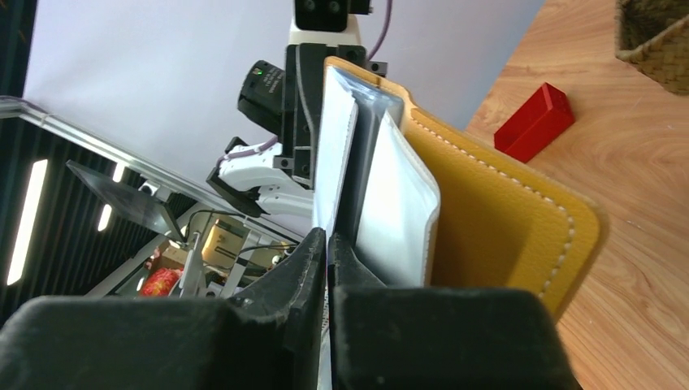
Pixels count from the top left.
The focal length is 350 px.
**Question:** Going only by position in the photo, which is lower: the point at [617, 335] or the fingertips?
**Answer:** In the photo, the point at [617, 335] appears lower than the fingertips.

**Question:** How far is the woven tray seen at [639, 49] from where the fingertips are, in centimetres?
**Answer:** Measured at the fingertips, my distance to the woven tray seen at [639, 49] is 29.4 cm.

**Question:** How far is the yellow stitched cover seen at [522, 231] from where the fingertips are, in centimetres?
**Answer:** Measured at the fingertips, my distance to the yellow stitched cover seen at [522, 231] is 8.1 cm.

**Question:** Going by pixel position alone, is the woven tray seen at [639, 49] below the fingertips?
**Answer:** No.

